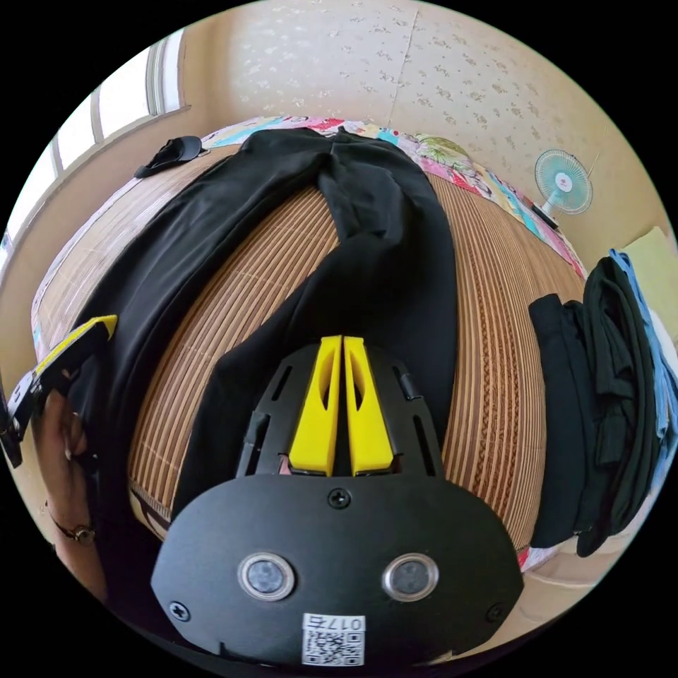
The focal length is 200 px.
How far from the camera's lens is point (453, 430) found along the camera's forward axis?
0.139 metres

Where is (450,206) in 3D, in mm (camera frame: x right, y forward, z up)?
(230, 309, 287)

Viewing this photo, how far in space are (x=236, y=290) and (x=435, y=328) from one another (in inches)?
7.17

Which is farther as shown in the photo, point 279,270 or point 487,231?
point 487,231

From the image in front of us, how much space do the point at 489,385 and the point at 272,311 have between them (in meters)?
0.213

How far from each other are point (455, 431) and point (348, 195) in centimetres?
32.0

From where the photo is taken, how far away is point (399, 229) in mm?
192

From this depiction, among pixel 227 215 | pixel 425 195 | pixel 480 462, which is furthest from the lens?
pixel 425 195

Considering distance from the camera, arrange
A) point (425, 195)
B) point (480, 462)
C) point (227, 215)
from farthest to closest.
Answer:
point (425, 195) > point (227, 215) > point (480, 462)

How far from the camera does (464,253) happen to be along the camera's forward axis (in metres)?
0.241

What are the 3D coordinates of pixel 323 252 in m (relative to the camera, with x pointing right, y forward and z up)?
(-0.017, 0.194, 0.098)

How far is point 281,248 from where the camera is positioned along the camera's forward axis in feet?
0.618

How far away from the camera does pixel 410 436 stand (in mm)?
66

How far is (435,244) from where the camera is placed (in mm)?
218

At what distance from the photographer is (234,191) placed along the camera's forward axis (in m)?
0.219

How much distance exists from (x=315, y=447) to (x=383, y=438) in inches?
0.96

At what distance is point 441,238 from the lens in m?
0.225

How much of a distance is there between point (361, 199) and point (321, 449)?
0.306 meters

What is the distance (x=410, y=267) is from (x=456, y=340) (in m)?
0.086

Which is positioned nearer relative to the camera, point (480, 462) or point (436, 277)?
point (480, 462)

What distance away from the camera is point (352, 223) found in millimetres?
207

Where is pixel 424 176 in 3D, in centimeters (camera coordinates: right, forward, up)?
(19.0, 32.1, 38.0)

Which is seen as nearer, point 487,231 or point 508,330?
point 508,330
